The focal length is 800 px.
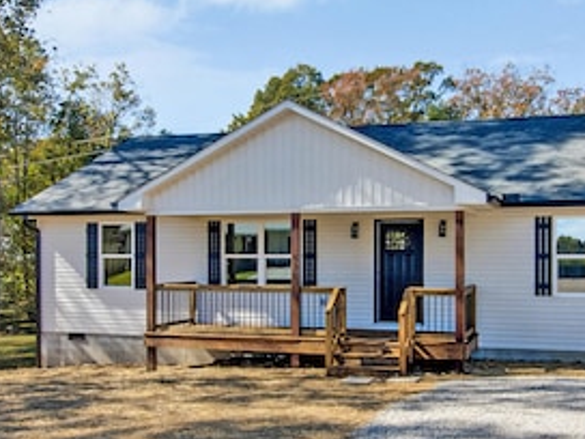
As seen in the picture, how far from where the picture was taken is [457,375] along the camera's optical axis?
37.7ft

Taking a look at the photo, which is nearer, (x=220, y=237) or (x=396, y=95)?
(x=220, y=237)

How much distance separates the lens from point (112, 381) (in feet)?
39.6

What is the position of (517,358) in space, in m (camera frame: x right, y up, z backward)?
(3.74, -2.31, -12.86)

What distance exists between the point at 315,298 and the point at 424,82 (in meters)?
29.4

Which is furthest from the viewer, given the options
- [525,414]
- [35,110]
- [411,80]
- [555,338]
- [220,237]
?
[411,80]

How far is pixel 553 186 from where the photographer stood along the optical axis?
12.9m

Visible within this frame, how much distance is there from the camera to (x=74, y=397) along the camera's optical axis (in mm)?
10502

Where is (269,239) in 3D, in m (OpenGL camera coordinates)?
(-0.40, -0.40, -14.78)

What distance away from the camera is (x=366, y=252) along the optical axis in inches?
550

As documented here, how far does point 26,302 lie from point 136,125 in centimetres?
951

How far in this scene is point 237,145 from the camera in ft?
43.5

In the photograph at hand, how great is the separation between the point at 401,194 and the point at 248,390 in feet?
12.5

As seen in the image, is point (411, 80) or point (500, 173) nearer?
point (500, 173)

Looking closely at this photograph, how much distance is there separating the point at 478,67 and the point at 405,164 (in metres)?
28.0

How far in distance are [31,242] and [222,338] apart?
69.1 feet

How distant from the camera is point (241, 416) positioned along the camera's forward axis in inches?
345

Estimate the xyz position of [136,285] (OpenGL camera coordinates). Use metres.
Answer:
(-2.96, -1.28, -15.44)

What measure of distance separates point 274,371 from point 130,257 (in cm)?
429

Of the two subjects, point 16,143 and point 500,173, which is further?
point 16,143

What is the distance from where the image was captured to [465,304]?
12213 mm

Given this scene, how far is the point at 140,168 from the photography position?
17.1 m

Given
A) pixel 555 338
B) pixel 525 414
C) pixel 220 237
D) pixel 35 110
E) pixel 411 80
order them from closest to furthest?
1. pixel 525 414
2. pixel 555 338
3. pixel 220 237
4. pixel 35 110
5. pixel 411 80
